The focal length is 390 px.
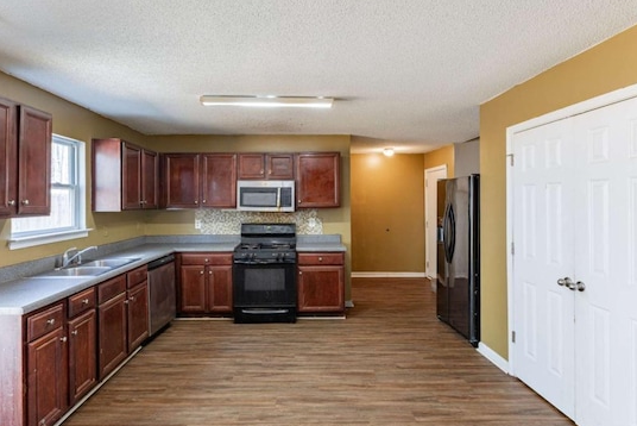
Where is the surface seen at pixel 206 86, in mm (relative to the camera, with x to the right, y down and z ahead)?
(-918, -1032, 3083)

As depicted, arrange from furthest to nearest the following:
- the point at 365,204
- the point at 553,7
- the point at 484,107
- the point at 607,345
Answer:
1. the point at 365,204
2. the point at 484,107
3. the point at 607,345
4. the point at 553,7

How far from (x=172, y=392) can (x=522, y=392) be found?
270 centimetres

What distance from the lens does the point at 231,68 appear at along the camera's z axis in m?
2.71

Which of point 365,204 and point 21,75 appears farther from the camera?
point 365,204

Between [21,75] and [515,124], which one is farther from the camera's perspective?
[515,124]

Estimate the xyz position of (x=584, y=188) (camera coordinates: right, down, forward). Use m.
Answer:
(1.69, -0.16, 2.56)

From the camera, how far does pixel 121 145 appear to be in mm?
3972

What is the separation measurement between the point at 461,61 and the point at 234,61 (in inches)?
60.4

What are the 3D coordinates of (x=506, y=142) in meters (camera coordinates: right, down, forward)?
(1.60, -0.61, 3.38)

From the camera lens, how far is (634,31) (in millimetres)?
2181

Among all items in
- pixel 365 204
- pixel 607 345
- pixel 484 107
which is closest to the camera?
pixel 607 345

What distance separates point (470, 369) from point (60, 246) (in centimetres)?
379

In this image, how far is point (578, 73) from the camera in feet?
8.52

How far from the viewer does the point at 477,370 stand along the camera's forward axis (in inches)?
136

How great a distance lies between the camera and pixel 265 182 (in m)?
5.09

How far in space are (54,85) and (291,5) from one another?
90.0 inches

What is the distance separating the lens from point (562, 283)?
272 centimetres

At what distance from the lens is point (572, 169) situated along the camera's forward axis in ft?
8.73

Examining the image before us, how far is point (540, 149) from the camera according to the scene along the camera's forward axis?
2966mm

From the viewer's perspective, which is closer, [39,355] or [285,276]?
[39,355]

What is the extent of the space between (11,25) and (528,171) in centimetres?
355

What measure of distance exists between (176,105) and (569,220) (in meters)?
3.40
